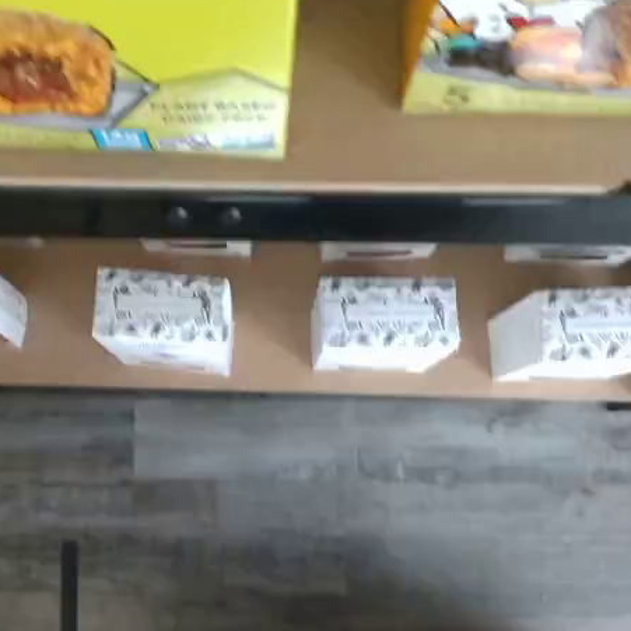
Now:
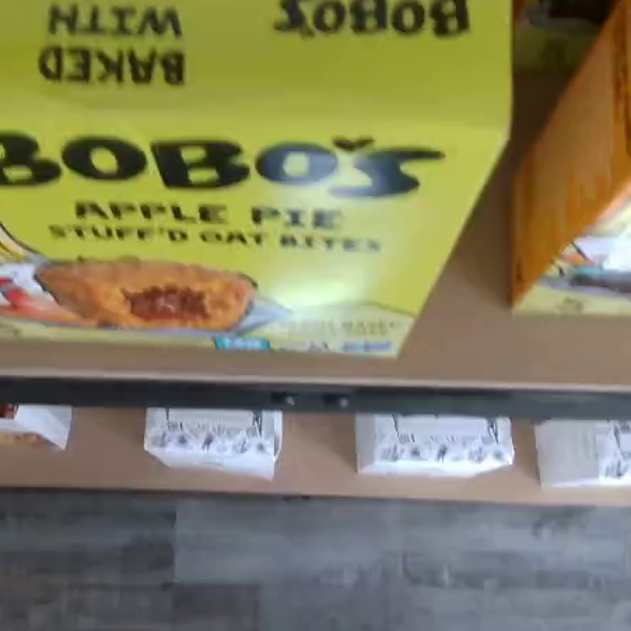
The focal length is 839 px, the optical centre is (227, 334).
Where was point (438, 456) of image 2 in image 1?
[385, 342]
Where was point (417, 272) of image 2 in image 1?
[270, 18]
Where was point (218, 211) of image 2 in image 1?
out of view
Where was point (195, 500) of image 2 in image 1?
[154, 400]
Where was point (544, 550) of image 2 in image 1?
[498, 445]
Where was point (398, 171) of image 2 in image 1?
out of view
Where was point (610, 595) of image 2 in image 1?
[561, 488]
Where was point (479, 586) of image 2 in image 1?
[433, 481]
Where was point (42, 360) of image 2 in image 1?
out of view
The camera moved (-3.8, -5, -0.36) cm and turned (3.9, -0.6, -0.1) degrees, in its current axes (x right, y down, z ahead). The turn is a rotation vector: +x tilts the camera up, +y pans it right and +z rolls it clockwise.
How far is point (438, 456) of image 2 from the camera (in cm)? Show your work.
In image 1: (385, 342)
Lens distortion: small
Without the rotation = (385, 342) rotated by (-3.9, 0.6, 0.1) degrees = (395, 400)
Parallax in y = 400 − 456 = -56 px
Pixels from centre = 400 − 334 = 66 px
Depth = (focal length × move down − pixels from centre × move ahead) / parallax = (839 × (-5) − 66 × (-0.36)) / (-56) = (-4195 − (-23.76)) / (-56) = -4171.24 / (-56) = 74.5 cm
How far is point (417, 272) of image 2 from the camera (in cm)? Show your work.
In image 1: (270, 18)
Lens distortion: small
Without the rotation = (270, 18) rotated by (-3.9, 0.6, 0.1) degrees = (278, 82)
Parallax in y = 82 − 272 = -190 px
Pixels from centre = 82 − 334 = -252 px
Depth = (focal length × move down − pixels from centre × move ahead) / parallax = (839 × (-5) − (-252) × (-0.36)) / (-190) = (-4195 − 90.72) / (-190) = -4285.72 / (-190) = 22.6 cm
